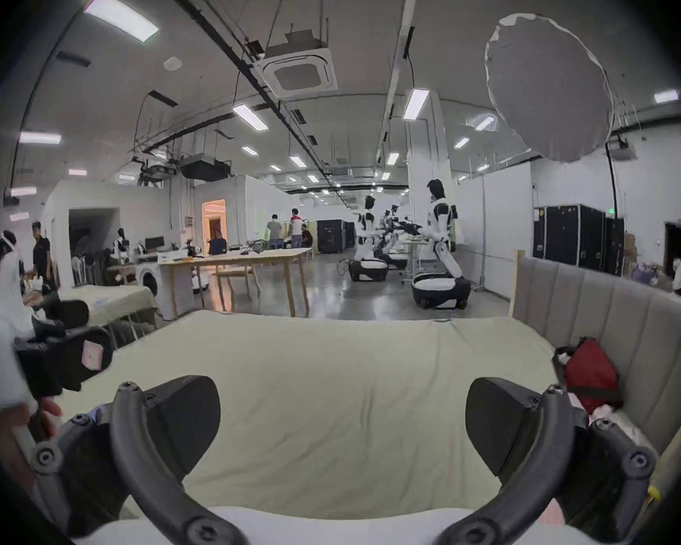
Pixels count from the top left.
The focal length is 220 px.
How much distance separates the camera from the spot at pixel 418,337 in m? No need to be exact.
Answer: Approximately 0.9 metres.
Compare the spot at pixel 320,120 with the spot at pixel 392,348: which one is closer to the camera?
Answer: The spot at pixel 392,348.
How far away does the spot at pixel 475,280 sit from the point where this was shot in m? No need to be exact.
Answer: Approximately 3.1 metres.
What's the difference between how far the spot at pixel 315,292 is and how far the spot at pixel 352,427 is from the camera in m? No need to be exact.
Answer: Approximately 3.0 metres.
In this photo, does the spot at pixel 489,192 lie less than 1 metre from the point the shot was taken from? (Y/N)
Answer: N.
Report the point-to-point distance between the spot at pixel 352,427 and the spot at pixel 489,192. [m] No need to be exact.
Answer: Approximately 3.4 metres.
Distance of the spot at pixel 315,292 relative to the spot at pixel 418,337 in m? No need to be exact.
Answer: Approximately 2.7 metres.
